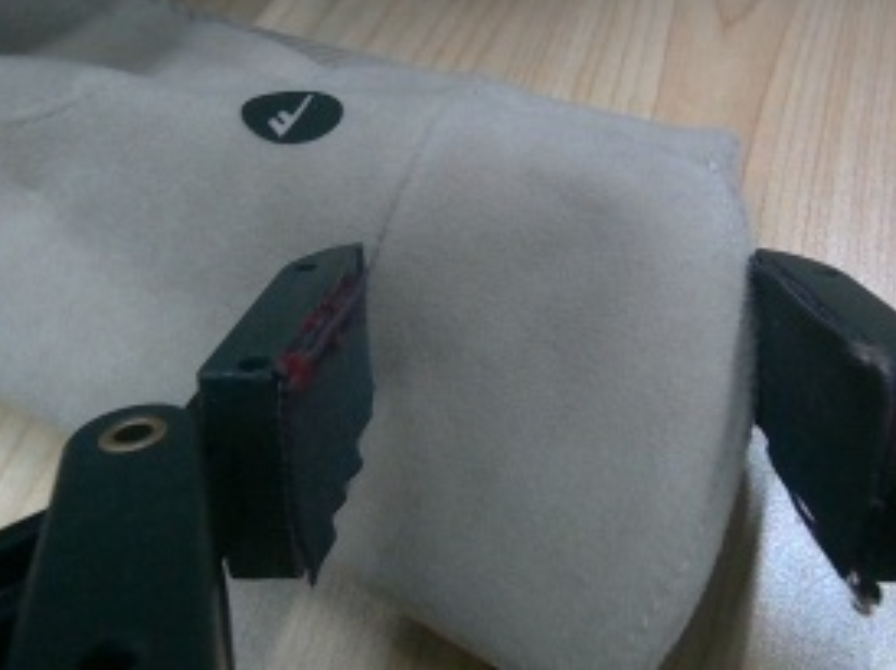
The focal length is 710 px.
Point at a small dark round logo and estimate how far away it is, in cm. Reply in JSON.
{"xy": [289, 119], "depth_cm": 10.8}
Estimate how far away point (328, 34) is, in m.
0.16
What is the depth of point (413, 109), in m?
0.11
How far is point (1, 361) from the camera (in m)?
0.10
